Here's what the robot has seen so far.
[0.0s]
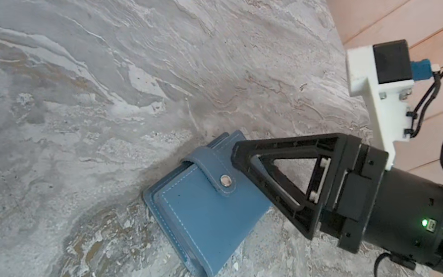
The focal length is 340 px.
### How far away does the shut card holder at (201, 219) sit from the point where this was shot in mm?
Around 251 millimetres.

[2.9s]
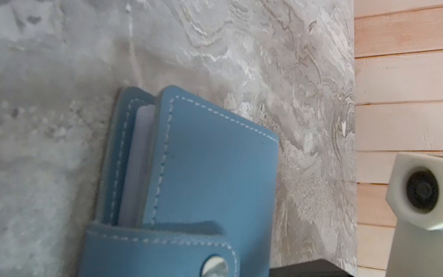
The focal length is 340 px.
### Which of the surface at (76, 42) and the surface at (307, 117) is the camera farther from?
The surface at (307, 117).

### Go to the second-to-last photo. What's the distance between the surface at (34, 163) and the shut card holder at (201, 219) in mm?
Around 110 millimetres.

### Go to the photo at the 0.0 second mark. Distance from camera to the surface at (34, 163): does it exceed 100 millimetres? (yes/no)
Yes.

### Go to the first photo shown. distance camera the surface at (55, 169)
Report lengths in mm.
Around 228 millimetres.

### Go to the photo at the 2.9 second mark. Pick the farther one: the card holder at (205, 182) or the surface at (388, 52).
The surface at (388, 52).

